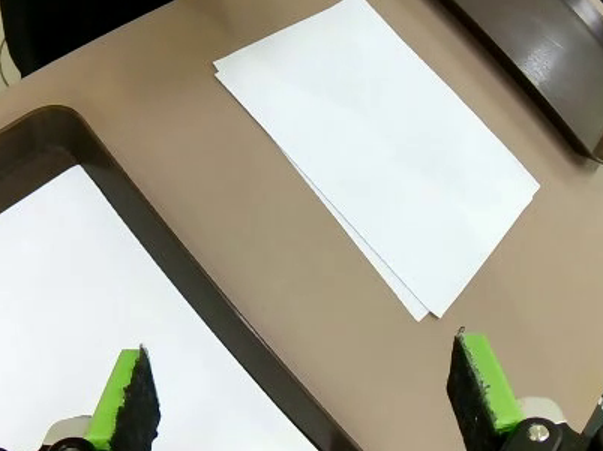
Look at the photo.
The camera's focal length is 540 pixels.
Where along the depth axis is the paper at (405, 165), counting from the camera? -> Approximately 504 millimeters.
